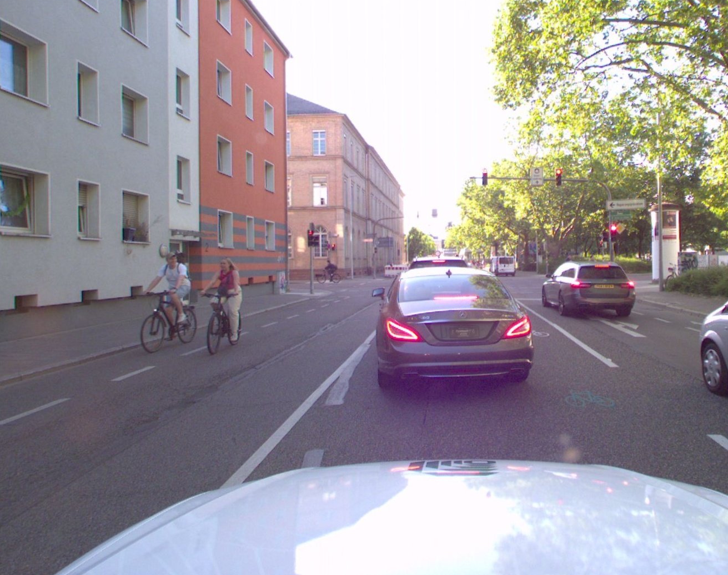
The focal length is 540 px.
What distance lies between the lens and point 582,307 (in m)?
13.5

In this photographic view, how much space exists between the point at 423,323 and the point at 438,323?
0.16 meters

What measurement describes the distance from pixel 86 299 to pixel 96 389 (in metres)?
7.28

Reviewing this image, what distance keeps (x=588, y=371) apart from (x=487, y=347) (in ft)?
7.13

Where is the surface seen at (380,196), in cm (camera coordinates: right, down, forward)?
(235, -1104, 6543)

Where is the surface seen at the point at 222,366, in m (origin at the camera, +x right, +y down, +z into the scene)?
(-2.12, 1.18, 8.91)

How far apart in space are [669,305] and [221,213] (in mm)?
16373

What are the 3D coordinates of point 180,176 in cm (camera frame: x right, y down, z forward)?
(-582, -365, 1853)

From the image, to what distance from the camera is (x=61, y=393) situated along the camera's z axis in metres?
7.57

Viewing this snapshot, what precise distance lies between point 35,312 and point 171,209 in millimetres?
5857

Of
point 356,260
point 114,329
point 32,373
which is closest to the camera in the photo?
point 32,373

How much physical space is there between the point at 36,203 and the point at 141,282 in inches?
152

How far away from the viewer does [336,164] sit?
4489cm

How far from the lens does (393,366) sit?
5.78 m

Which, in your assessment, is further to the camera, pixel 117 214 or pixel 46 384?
pixel 117 214

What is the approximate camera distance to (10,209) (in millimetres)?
12599

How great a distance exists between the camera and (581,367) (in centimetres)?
721

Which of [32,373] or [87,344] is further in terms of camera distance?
[87,344]

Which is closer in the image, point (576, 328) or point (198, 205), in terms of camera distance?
point (576, 328)

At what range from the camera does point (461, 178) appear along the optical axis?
2748 inches

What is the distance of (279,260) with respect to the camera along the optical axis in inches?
1077

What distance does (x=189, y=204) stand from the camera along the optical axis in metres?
18.6

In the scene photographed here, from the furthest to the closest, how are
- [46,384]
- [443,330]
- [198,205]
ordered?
1. [198,205]
2. [46,384]
3. [443,330]
